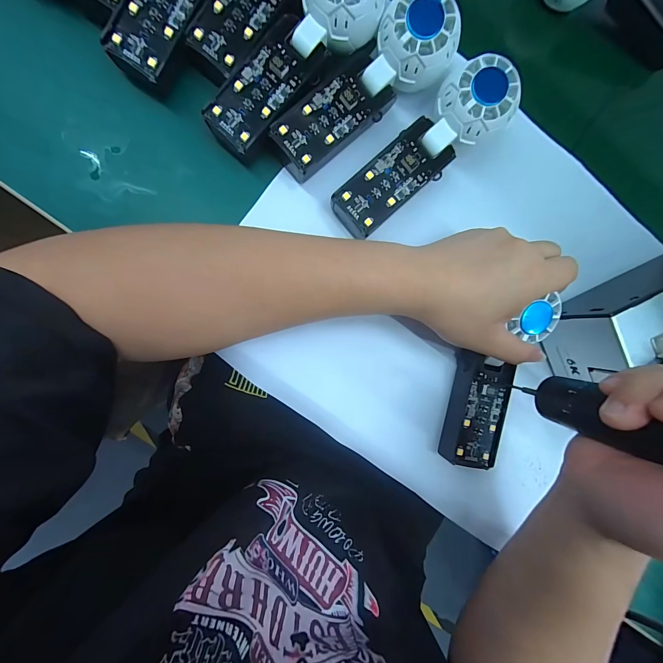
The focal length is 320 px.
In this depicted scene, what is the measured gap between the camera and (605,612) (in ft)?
0.649

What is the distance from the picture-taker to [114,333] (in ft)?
0.648

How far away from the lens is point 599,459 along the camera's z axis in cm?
18.3

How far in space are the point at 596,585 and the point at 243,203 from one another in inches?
14.42

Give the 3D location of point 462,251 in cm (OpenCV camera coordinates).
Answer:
(9.8, -5.9, 23.5)

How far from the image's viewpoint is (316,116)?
0.255 m

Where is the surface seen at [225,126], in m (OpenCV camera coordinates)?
(-0.083, -0.161, 0.248)

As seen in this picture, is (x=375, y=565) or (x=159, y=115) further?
(x=375, y=565)

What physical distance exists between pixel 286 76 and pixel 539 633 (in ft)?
1.462

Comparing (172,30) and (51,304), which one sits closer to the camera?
(51,304)

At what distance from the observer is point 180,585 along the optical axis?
18.7cm

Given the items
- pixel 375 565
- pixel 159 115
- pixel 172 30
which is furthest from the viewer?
pixel 375 565

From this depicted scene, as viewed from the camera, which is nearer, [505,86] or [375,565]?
[505,86]

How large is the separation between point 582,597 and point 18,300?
37.2cm

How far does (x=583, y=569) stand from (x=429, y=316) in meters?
0.181

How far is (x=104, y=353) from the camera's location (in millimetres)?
199

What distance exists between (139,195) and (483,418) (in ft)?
1.129

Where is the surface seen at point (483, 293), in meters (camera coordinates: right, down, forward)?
(0.108, -0.027, 0.224)

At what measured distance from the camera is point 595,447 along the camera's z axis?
0.195 meters

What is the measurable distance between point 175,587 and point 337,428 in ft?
0.533

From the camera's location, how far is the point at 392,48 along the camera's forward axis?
249 millimetres

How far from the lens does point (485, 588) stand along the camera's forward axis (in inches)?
10.62

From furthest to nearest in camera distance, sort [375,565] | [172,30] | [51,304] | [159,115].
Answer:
[375,565]
[159,115]
[172,30]
[51,304]
